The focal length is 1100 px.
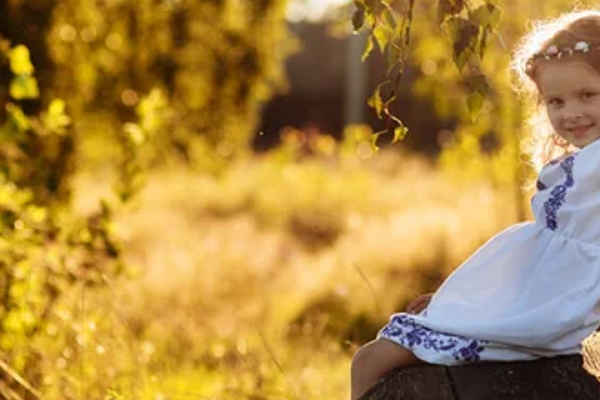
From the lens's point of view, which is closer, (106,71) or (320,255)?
(106,71)

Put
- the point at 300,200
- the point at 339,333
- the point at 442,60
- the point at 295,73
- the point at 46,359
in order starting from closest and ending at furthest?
the point at 46,359 < the point at 339,333 < the point at 442,60 < the point at 300,200 < the point at 295,73

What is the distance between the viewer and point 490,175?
32.2ft

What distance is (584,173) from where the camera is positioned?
2.91 m

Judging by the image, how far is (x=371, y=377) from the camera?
285cm

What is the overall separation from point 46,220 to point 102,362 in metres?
1.13

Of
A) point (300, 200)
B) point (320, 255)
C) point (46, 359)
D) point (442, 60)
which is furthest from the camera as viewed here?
point (300, 200)

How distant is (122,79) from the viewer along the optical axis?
895 centimetres

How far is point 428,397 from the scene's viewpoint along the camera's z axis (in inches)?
92.3

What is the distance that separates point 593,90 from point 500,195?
7.14 meters

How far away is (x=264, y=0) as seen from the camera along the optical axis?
8.78 meters

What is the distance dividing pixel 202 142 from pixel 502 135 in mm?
2513

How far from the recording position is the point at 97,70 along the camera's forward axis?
859 centimetres

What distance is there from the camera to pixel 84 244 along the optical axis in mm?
5122

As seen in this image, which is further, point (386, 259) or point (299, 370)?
point (386, 259)

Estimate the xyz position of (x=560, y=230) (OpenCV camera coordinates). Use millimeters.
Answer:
(704, 81, 2951)

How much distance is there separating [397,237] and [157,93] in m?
4.66

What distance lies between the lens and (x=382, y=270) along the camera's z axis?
28.2 ft

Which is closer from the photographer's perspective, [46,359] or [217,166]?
[46,359]

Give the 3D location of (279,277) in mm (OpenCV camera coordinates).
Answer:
(-173, 642, 9152)

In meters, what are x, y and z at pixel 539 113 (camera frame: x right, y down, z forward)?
(0.73, -0.26, 3.34)

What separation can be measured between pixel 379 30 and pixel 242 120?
6.61 m

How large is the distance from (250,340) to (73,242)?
85.7 inches
